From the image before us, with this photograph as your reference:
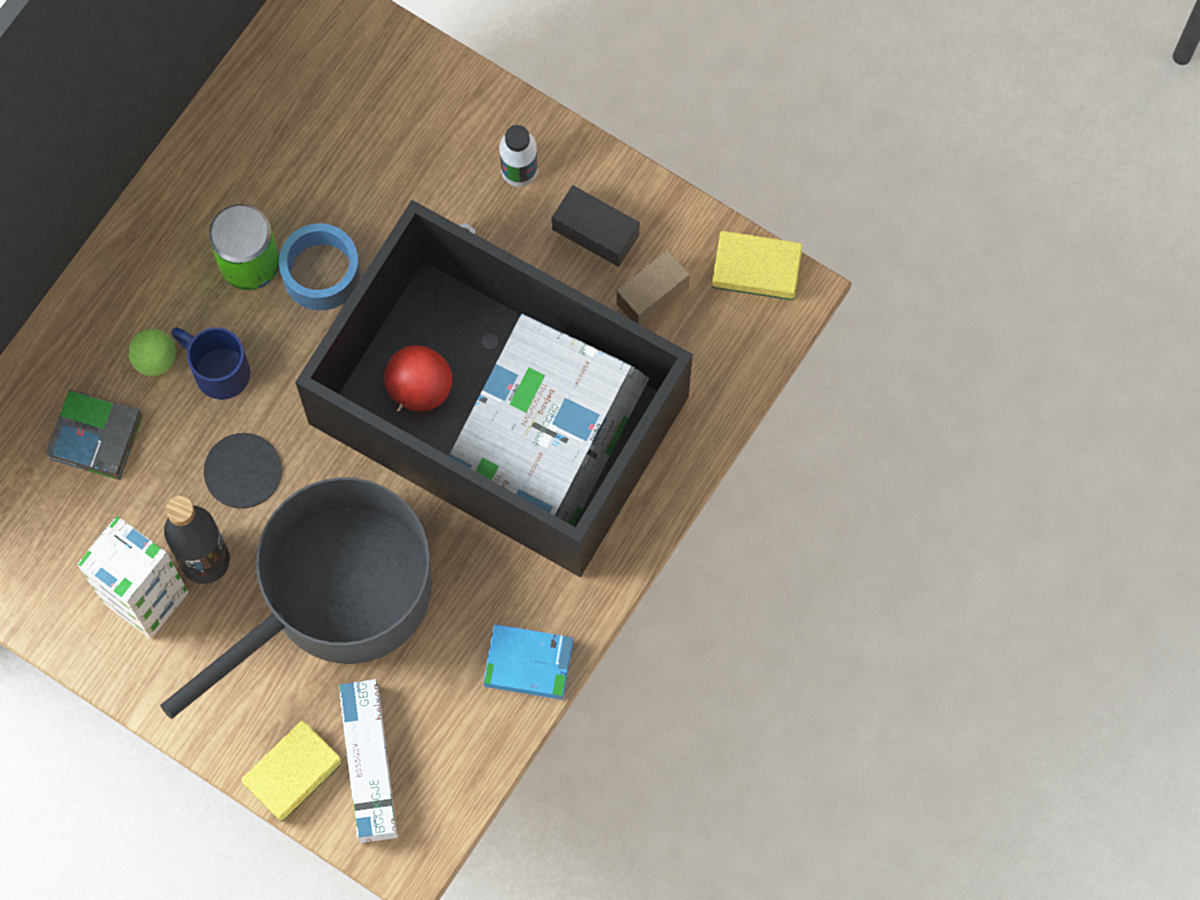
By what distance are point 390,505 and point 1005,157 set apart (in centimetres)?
128.8

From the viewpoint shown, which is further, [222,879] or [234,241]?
[222,879]

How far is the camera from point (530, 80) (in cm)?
449.1

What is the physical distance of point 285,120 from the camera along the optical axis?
3.81 meters

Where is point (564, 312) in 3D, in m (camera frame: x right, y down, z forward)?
(-0.042, -0.163, 3.626)

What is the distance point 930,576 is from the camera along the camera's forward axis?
4.28 metres

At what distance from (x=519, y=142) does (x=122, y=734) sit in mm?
1089

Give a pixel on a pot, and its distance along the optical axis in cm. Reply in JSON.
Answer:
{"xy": [333, 579], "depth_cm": 364.1}

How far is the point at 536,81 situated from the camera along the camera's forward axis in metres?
4.49

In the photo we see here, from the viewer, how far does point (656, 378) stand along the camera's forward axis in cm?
366.4

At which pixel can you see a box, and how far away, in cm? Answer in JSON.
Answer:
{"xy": [133, 577], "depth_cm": 344.6}

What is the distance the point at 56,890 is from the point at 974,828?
125.2cm

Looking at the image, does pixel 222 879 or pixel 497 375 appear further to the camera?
pixel 222 879

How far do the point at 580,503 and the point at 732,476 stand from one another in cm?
77.0

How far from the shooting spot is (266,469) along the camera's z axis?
367.9 cm

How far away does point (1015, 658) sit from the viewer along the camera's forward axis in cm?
425.0

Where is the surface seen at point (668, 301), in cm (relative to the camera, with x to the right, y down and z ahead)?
(8.3, -18.1, 372.9)

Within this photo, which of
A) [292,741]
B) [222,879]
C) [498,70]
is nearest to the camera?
[292,741]

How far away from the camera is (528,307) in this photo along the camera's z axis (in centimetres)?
368.8
